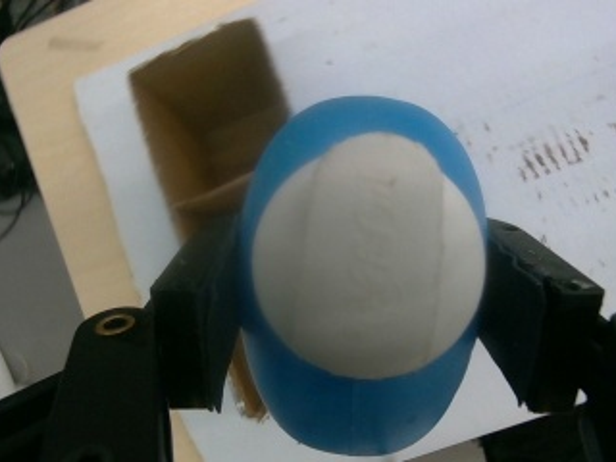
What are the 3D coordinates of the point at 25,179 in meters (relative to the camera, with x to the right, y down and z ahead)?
(-0.718, -0.130, 1.055)

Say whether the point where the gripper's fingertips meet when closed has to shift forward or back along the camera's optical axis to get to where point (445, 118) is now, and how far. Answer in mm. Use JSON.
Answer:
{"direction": "forward", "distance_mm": 307}

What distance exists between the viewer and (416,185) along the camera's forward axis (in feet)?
0.242

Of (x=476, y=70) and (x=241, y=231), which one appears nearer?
(x=241, y=231)

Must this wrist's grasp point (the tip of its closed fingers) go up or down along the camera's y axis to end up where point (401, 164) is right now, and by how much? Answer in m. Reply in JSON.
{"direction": "up", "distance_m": 0.018}

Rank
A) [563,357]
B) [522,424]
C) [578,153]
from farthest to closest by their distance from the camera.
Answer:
[522,424] → [578,153] → [563,357]

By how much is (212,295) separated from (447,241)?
0.043m

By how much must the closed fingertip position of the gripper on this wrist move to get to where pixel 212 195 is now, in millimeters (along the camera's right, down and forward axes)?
(-79, -32, 185)

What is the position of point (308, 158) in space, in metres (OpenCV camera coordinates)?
(0.000, -0.014, 0.078)

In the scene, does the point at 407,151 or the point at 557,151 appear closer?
the point at 407,151

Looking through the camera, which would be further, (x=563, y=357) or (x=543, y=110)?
(x=543, y=110)

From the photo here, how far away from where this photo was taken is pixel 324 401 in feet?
0.282

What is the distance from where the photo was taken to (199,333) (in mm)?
72

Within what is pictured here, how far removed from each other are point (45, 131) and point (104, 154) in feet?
0.259

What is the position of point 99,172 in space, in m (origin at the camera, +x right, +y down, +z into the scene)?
(-0.231, -0.065, 0.459)

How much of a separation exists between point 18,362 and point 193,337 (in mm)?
1289

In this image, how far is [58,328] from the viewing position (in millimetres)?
1076

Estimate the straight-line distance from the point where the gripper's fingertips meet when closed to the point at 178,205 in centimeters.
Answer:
19.7

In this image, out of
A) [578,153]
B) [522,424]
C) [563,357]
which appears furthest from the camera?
[522,424]

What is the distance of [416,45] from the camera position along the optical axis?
0.424 metres

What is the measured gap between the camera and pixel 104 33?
46.3 centimetres

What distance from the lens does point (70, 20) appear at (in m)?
0.469

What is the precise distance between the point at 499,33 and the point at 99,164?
444 millimetres

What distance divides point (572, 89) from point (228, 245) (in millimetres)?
449

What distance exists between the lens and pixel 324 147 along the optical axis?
0.258 feet

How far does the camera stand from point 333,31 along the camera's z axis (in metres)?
0.433

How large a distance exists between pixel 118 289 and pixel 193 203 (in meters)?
0.224
